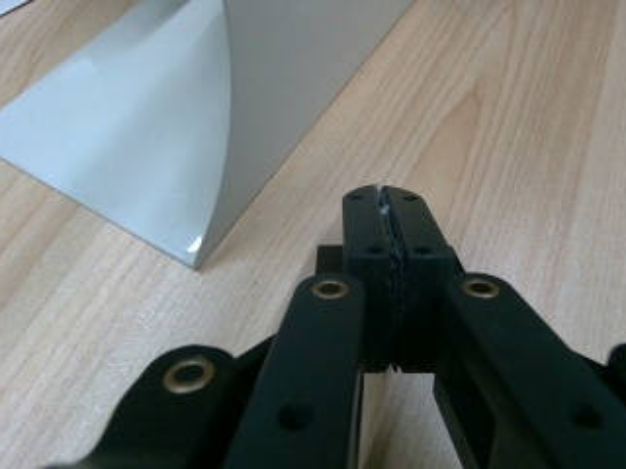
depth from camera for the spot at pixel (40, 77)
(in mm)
I'd estimate 147mm.
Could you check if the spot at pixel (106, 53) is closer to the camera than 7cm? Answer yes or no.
no
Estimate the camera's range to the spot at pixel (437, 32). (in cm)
About 15.5cm.
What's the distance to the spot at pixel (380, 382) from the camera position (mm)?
Roughly 89mm from the viewpoint.
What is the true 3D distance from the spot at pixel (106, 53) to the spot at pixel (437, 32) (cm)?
About 11.8cm, straight-line.
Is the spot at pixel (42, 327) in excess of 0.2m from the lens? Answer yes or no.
no
